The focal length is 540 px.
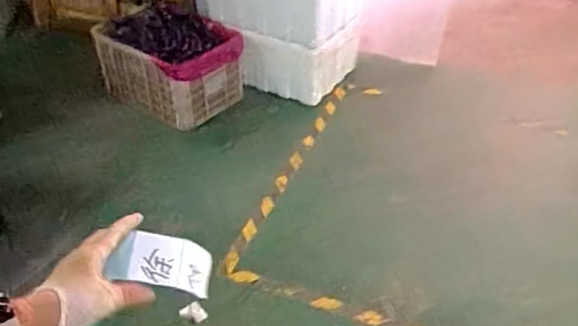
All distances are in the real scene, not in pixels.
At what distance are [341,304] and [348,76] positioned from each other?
1345 millimetres

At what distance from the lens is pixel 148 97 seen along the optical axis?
8.261 feet

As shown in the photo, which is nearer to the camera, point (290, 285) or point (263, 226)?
point (290, 285)

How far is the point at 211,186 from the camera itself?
217.8 cm

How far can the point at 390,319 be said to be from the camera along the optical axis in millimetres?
1624

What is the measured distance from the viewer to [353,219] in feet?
6.93

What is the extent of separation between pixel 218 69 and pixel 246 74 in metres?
0.25

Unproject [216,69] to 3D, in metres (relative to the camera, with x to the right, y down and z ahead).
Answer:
(-0.318, -0.408, 2.358)

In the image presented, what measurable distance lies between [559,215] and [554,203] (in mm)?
56

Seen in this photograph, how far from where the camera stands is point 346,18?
2474 mm

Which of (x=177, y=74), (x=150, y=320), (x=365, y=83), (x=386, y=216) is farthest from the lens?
(x=365, y=83)

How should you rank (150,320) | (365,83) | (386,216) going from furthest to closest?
1. (365,83)
2. (386,216)
3. (150,320)

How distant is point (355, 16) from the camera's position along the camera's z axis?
2.45 meters

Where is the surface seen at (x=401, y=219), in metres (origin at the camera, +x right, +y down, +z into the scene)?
(0.431, 0.216, 2.067)

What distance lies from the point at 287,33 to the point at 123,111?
35.08 inches

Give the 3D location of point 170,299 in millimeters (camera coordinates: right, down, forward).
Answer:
(-378, 434, 1714)

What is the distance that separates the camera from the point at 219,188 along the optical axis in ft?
7.13

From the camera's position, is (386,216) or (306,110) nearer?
(386,216)

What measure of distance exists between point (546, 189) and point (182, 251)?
6.814ft

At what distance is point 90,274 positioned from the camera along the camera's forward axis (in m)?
0.53

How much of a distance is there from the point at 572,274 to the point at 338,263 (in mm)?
937

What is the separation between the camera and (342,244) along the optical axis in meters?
2.10

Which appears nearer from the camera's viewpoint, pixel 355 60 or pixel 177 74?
pixel 177 74
